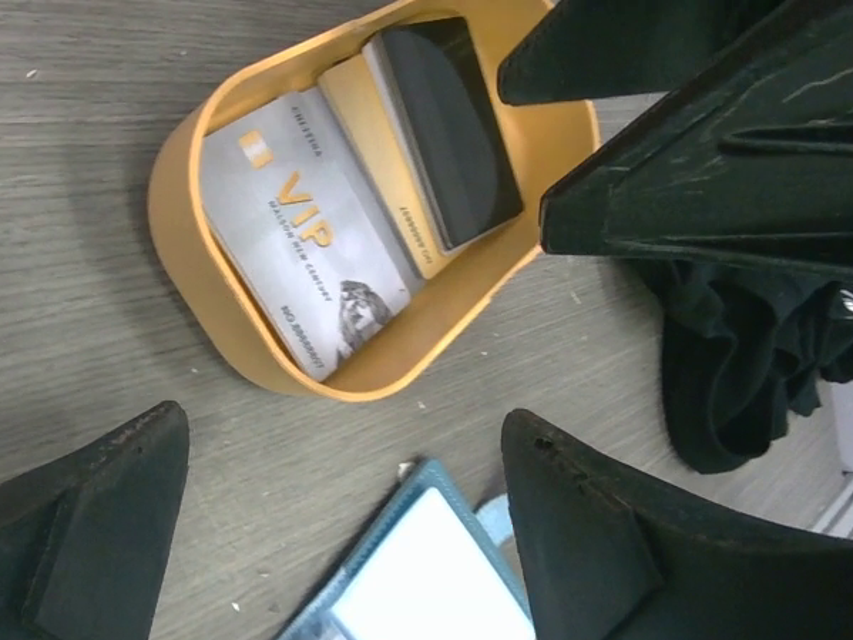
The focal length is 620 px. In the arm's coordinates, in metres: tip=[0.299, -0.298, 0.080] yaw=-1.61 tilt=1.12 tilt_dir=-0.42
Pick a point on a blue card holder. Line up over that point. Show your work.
Blue card holder: pixel (426, 478)
Spot straight below the gripper: (223, 420)
Error right in the picture: about 0.085 m
Error up in the picture: about -0.024 m
Picture right, in the arm's axes = (cos(yaw), sin(yaw)) = (cos(-1.61), sin(-1.61)) = (-0.039, -0.999)
Picture up, in the arm's axes = (-sin(yaw), cos(yaw)) = (0.999, -0.039)
Move = error right * picture right + error up * picture up = 0.085 * (-0.039, -0.999) + (-0.024) * (0.999, -0.039) = (-0.027, -0.084) m
New position = tip + move = (0.299, -0.298) + (-0.027, -0.084) = (0.272, -0.382) m
Distance to move = sqrt((-0.027)^2 + (-0.084)^2) = 0.088 m
Lined up already (within 0.02 m)? 0.088 >= 0.02, so no
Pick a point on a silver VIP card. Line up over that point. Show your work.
Silver VIP card: pixel (301, 224)
Spot straight below the gripper: (223, 420)
Error right in the picture: about 0.018 m
Error up in the picture: about 0.065 m
Picture right, in the arm's axes = (cos(yaw), sin(yaw)) = (cos(-1.61), sin(-1.61)) = (-0.039, -0.999)
Picture up, in the arm's axes = (-sin(yaw), cos(yaw)) = (0.999, -0.039)
Move = error right * picture right + error up * picture up = 0.018 * (-0.039, -0.999) + 0.065 * (0.999, -0.039) = (0.064, -0.021) m
New position = tip + move = (0.299, -0.298) + (0.064, -0.021) = (0.363, -0.319) m
Distance to move = sqrt(0.064^2 + (-0.021)^2) = 0.067 m
Lined up already (within 0.02 m)? 0.067 >= 0.02, so no
